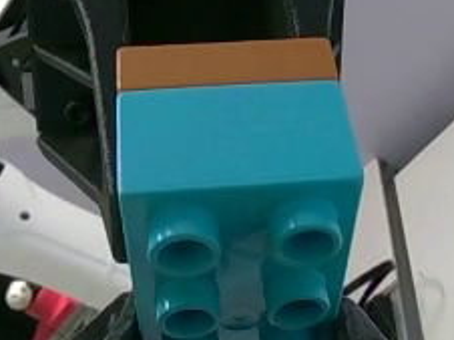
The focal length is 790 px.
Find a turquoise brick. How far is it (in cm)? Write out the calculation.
Position in the image: (240, 178)
Endpoints: (129, 260), (347, 248)
Size in the image = sqrt((347 - 129)^2 + (260 - 248)^2) = 218 px
Actual size ≈ 3.0 cm
Distance from the camera = focal length * actual size / size in the image = 790 * 3.0 / 218 = 10.9 cm
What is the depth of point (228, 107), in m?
0.107
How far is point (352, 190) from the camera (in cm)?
10.2
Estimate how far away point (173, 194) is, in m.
0.099
